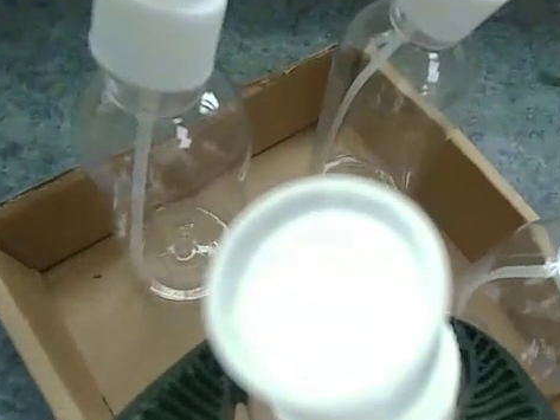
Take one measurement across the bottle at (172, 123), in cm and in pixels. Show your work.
Physical size: about 3.6 cm
Edge pixels: (81, 123), (248, 123)
Apparent size = 248 - 81 = 167 px
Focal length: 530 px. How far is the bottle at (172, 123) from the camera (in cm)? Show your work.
Depth = focal length * physical size / apparent size = 530 * 3.6 / 167 = 11.4 cm
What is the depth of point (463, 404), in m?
0.095
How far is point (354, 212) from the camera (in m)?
0.079
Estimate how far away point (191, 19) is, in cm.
9.1
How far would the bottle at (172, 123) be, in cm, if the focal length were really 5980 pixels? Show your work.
Depth = focal length * physical size / apparent size = 5980 * 3.6 / 167 = 128.9 cm
